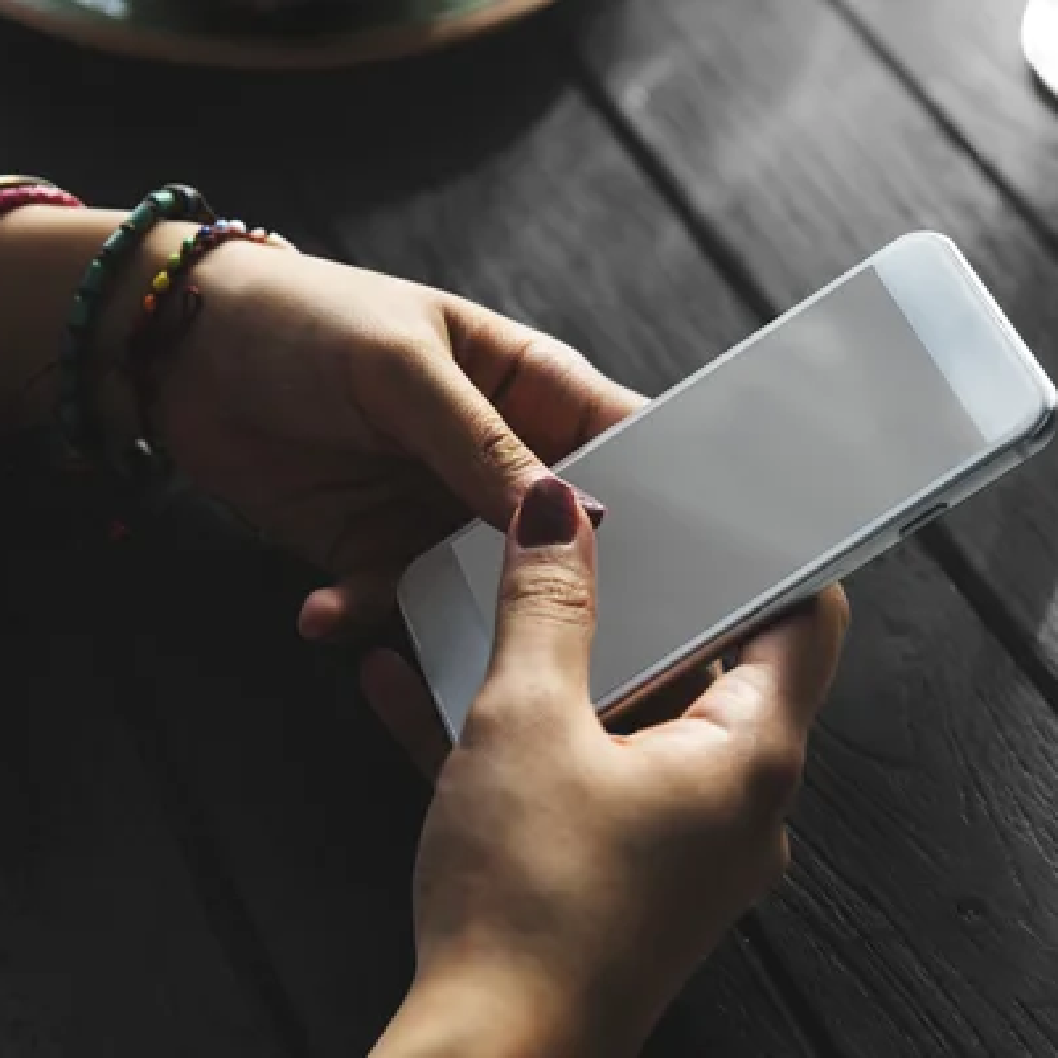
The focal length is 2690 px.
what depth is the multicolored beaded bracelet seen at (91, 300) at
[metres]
Roughly 0.557 m
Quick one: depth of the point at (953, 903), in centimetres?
Roughly 52.7 cm
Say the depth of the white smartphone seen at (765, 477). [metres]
Roughly 0.530 m
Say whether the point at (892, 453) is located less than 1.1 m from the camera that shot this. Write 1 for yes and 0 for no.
1
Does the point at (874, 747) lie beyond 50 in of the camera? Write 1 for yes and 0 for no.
0
